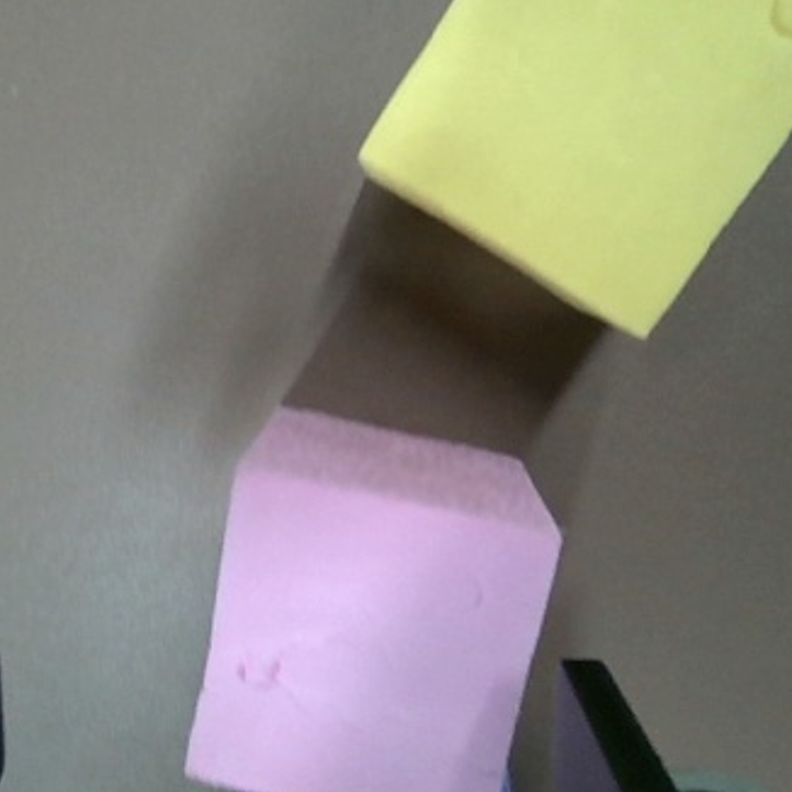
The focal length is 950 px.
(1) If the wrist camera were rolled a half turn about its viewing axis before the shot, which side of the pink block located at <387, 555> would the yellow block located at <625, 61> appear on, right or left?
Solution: left
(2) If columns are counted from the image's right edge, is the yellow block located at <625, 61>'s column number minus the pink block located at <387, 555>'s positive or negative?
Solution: negative
